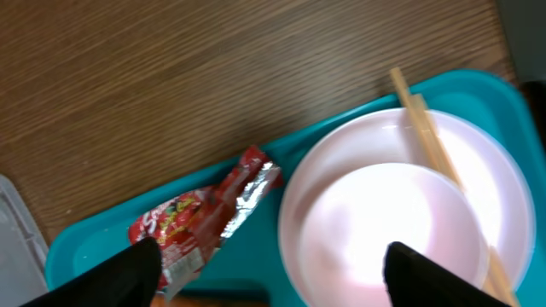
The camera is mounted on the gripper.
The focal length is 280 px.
The camera depth at the surface at <472, 202> is 217 mm.
The camera is separated from the surface at <79, 194> by 247 mm.
The segment joining the surface at <79, 194> and the surface at <76, 84> has a length of 97 mm.
The estimated depth of the surface at <76, 84> from the camera is 238 mm.
The distance from the surface at <472, 202> to the surface at <367, 224> is 83 mm.
Looking through the camera, the surface at <367, 224> is about 228 mm away.
The distance from the camera to the surface at <122, 95> comes out to 236 mm.
The depth of the surface at <260, 209> is 236 mm.
